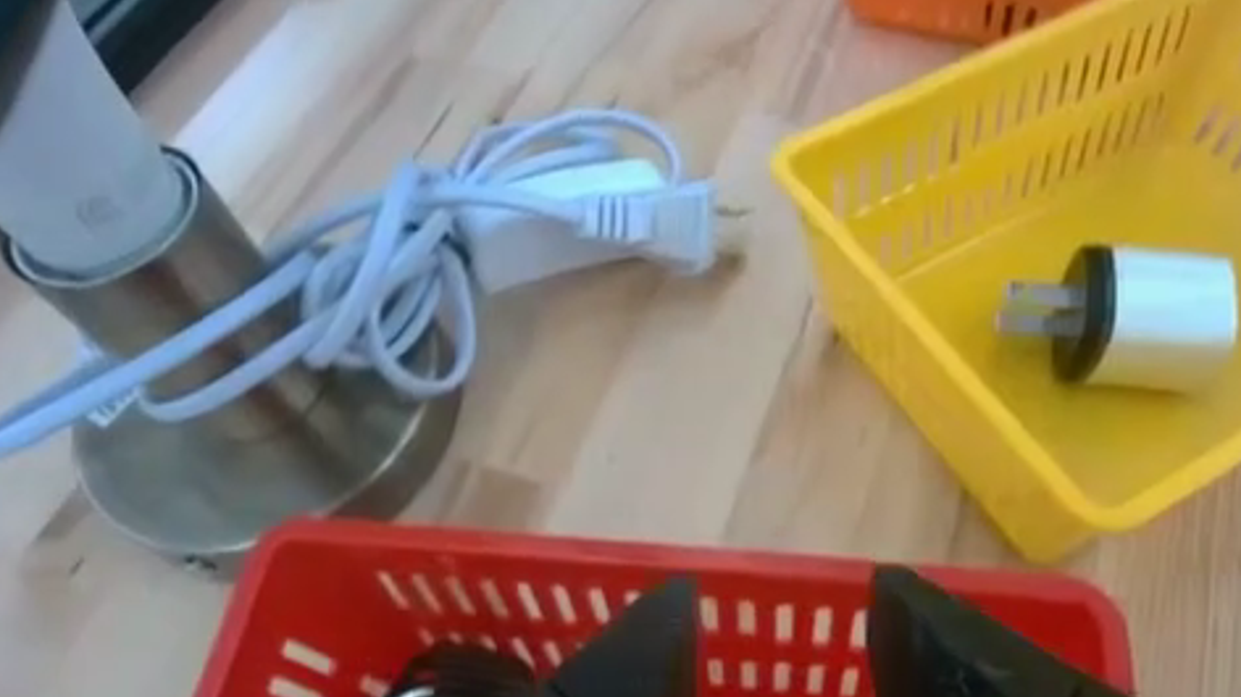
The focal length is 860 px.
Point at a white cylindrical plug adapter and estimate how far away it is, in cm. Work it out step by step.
Location: (1147, 316)
Opposite edges: (1112, 386), (1124, 245)
Size in pixels = √((1124 − 1112)² + (386 − 245)²) = 142 px
Actual size ≈ 3.4 cm
Depth = focal length × actual size / size in pixels = 860 × 3.4 / 142 = 20.6 cm
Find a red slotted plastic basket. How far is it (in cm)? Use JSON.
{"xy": [316, 666], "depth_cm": 16.3}
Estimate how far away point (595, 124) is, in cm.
24.9
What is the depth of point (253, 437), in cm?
21.1
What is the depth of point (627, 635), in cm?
8.4
